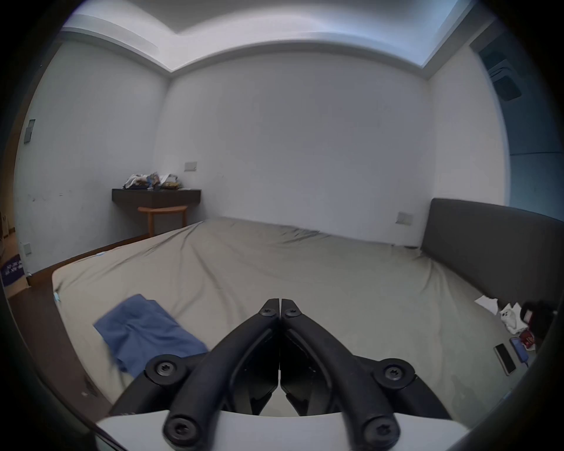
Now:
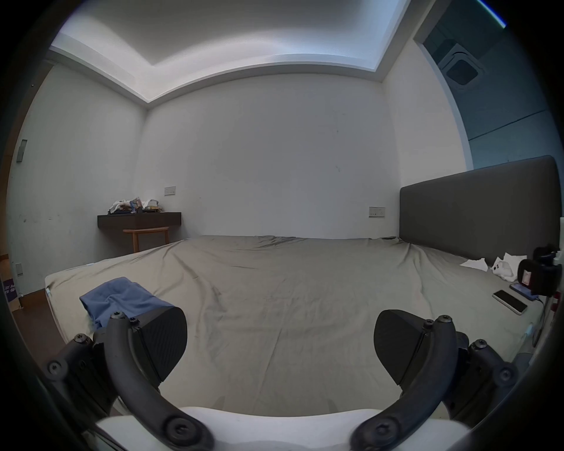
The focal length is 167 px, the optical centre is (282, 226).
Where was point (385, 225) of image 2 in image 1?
[410, 233]
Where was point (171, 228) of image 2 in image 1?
[190, 207]
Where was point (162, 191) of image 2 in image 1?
[182, 166]
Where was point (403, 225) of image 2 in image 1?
[427, 236]
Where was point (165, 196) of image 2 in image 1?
[185, 171]
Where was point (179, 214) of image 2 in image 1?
[198, 192]
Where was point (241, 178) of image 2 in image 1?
[268, 162]
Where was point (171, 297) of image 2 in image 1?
[193, 316]
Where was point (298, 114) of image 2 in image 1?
[337, 99]
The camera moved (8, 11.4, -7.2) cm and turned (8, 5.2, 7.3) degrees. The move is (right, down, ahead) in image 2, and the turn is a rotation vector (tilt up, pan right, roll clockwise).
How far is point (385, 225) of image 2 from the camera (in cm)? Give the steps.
In image 1: (410, 233)
Lens distortion: too large to triangulate
Estimated depth: about 142.9 cm
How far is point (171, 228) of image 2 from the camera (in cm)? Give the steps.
In image 1: (190, 207)
Lens distortion: too large to triangulate
Estimated depth: about 164.7 cm
